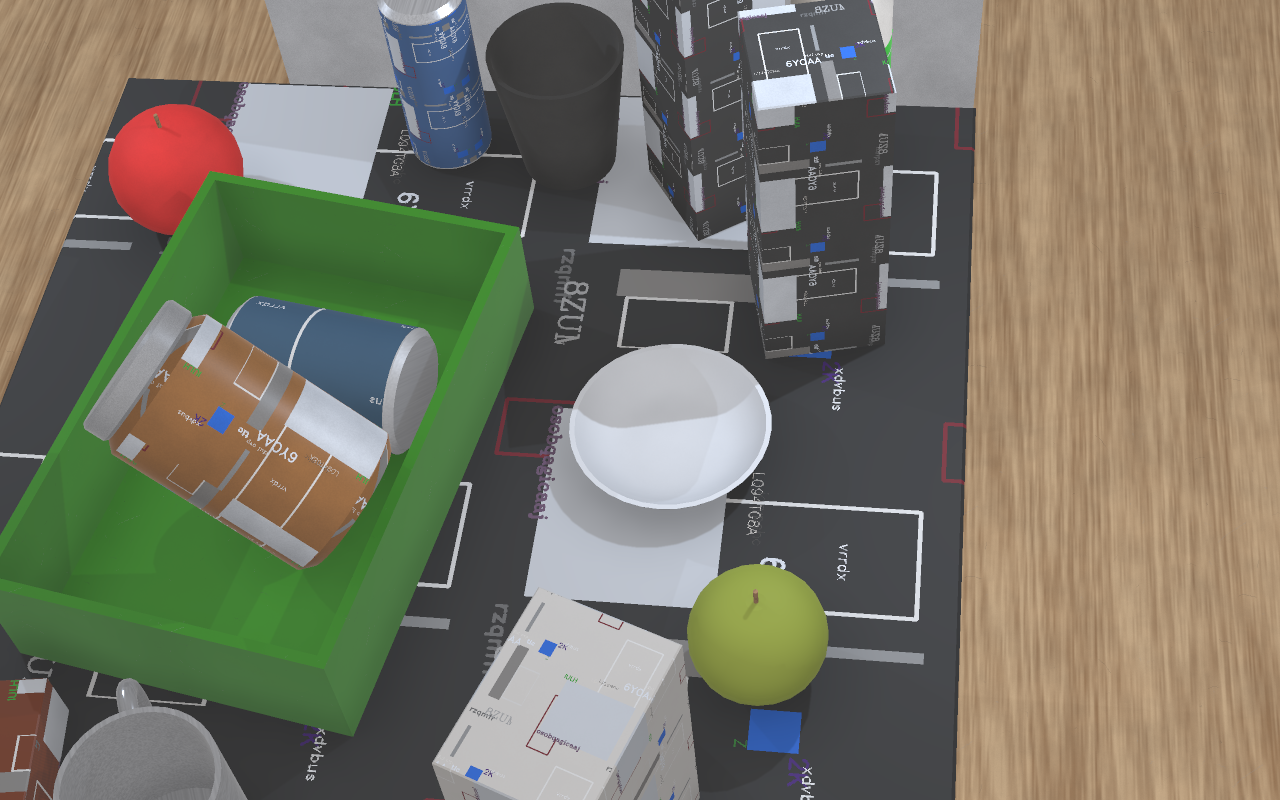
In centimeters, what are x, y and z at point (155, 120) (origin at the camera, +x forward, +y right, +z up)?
(118.3, -29.9, 17.2)

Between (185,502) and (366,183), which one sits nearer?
(185,502)

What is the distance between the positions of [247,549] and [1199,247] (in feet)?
4.560

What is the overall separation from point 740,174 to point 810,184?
0.154 meters

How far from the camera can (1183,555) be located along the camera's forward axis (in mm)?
1923

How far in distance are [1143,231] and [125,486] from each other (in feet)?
4.561

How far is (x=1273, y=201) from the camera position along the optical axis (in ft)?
7.178

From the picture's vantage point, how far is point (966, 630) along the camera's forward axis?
6.203 ft

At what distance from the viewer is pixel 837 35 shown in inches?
39.49

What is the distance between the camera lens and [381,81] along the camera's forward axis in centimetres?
169.3

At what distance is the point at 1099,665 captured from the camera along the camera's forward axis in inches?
73.13

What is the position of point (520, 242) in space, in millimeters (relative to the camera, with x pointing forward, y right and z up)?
(1129, -70, 93)

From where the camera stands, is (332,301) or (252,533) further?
(332,301)

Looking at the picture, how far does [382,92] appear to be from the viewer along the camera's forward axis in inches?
51.30

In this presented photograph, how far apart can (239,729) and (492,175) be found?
411 mm

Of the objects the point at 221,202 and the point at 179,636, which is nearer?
the point at 179,636

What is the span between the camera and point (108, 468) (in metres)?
1.104
